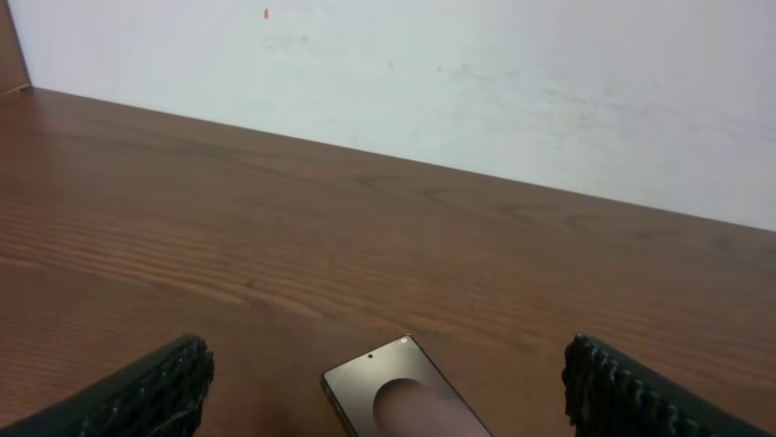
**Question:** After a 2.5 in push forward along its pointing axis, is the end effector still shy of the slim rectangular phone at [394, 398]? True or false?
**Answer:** true

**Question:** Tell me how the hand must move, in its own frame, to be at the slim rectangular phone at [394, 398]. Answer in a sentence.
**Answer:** Shift 0.1 in to the right, 5.8 in down and 4.3 in forward.

